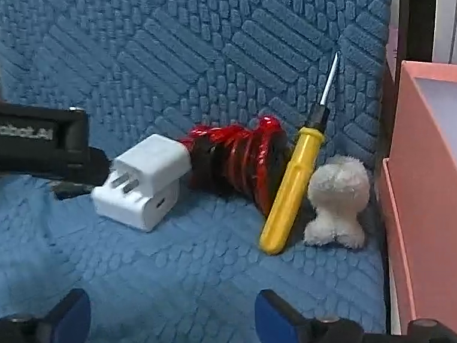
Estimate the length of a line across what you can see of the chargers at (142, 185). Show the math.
Actual size ≈ 8.0 cm
Opposite edges: (118, 222), (172, 140)
Size in the image = √((172 - 118)² + (222 - 140)²) = 98 px
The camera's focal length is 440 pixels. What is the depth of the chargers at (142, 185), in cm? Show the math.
Depth = focal length × actual size / size in the image = 440 × 8.0 / 98 = 35.9 cm
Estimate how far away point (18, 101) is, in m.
0.432
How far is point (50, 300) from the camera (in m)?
0.307
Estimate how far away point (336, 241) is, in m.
0.312
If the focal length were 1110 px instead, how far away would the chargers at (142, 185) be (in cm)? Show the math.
Depth = focal length × actual size / size in the image = 1110 × 8.0 / 98 = 90.6 cm
